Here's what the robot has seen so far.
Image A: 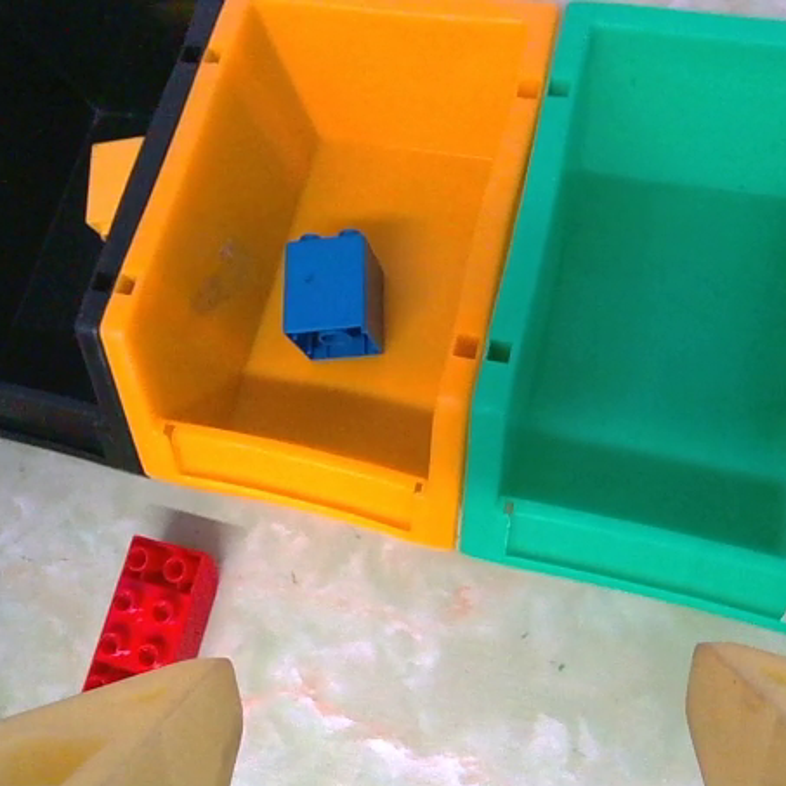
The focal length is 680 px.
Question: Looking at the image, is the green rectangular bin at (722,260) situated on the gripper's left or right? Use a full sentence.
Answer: Relative to my fingers, the green rectangular bin at (722,260) is on my right.

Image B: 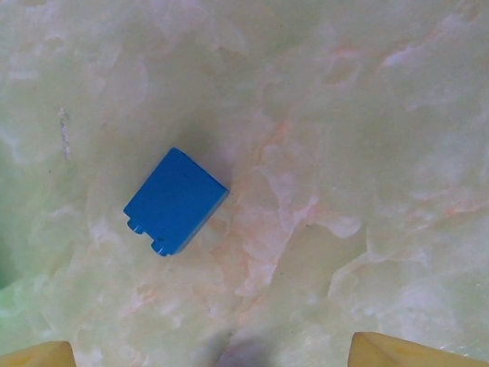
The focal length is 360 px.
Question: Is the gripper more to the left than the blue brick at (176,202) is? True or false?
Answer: False.

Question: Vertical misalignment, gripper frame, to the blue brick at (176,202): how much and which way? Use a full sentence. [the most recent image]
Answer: Looking through the wrist camera, the vertical separation between the gripper's forward line and the blue brick at (176,202) is 0.009 meters up.

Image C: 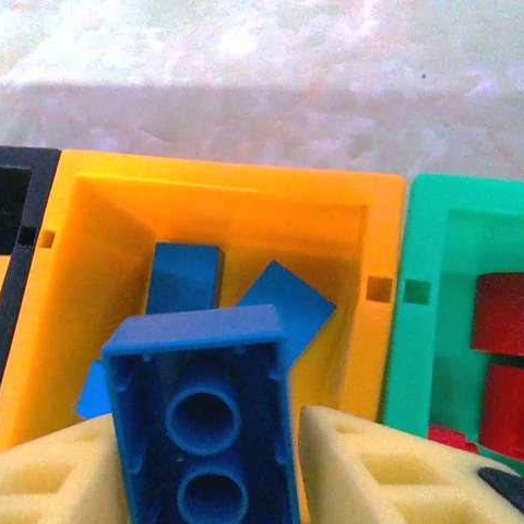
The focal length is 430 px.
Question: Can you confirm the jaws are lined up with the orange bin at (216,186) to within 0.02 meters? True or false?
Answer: False.

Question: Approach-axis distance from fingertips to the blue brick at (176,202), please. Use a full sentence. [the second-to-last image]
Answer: Looking down the gripper's axis, the fingertips are behind the blue brick at (176,202) by 0.080 meters.

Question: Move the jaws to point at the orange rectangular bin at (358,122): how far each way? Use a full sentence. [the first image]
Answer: To point right at the orange rectangular bin at (358,122), I need to shift 0.041 meters to the left and 0.066 meters up.

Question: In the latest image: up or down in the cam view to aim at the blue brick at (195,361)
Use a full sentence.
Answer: For the jaws to point directly at the blue brick at (195,361), the camera frame direction is up.

